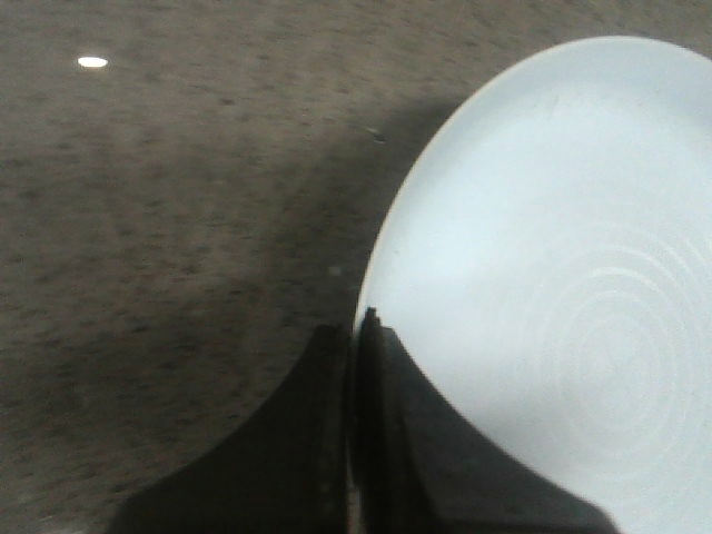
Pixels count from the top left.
**Judging from the image, how far is the surface at (552, 239) from the surface at (665, 92) (cm)? Format: JSON**
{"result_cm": 6.4}

**If you stretched a string from the surface at (316, 460) straight to the surface at (643, 375), how long would it be (cm)? Format: JSON**
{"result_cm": 14.8}

**Compute the depth of the surface at (686, 336) in camera coordinates. Measure in cm. Format: JSON**
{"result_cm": 18.6}

**Depth reading at the surface at (552, 239) (cm)? Format: JSON**
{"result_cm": 17.8}

